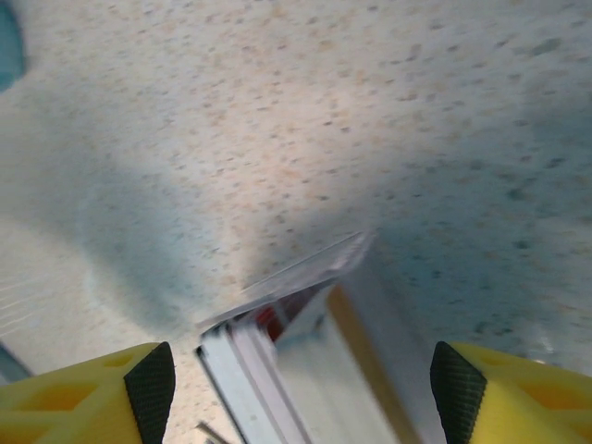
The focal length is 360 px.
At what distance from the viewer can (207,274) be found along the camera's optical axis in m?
0.225

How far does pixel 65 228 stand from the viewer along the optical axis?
329 mm

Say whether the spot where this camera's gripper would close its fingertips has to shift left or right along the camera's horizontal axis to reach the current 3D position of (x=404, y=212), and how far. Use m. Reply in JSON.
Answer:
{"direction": "right", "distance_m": 0.041}

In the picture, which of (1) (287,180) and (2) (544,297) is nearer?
(2) (544,297)

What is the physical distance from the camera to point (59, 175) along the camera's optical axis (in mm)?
307

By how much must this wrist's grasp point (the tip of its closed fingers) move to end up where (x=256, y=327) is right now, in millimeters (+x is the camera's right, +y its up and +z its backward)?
(-15, 0, -30)

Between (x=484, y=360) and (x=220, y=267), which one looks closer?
(x=484, y=360)

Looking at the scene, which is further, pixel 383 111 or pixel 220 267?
pixel 220 267

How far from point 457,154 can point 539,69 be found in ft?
0.109

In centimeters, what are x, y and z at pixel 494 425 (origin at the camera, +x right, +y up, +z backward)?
(3.6, -3.6, -6.6)

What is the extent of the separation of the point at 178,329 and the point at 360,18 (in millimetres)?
228

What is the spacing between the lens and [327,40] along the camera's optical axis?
14.1cm

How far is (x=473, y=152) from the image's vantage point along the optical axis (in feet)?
0.403

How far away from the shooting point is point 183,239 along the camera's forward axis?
0.230 meters

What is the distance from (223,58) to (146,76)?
0.063 m

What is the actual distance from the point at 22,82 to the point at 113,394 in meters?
0.343

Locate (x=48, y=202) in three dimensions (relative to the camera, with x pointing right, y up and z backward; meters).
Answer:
(-0.233, 0.022, -0.336)

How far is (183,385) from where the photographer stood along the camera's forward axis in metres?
0.278

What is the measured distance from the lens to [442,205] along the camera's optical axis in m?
0.133

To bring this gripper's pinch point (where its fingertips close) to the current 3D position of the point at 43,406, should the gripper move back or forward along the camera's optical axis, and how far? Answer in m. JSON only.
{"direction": "back", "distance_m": 0.025}

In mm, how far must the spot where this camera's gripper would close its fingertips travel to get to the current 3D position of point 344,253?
66

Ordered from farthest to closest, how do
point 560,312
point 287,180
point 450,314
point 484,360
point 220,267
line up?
1. point 220,267
2. point 287,180
3. point 450,314
4. point 560,312
5. point 484,360

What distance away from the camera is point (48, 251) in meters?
0.367

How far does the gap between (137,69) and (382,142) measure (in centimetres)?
15.9

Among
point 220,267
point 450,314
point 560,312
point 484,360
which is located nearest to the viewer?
point 484,360

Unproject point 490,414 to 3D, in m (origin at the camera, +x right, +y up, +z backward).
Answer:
(0.036, -0.035, -0.066)

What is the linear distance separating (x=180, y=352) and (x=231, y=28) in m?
0.220
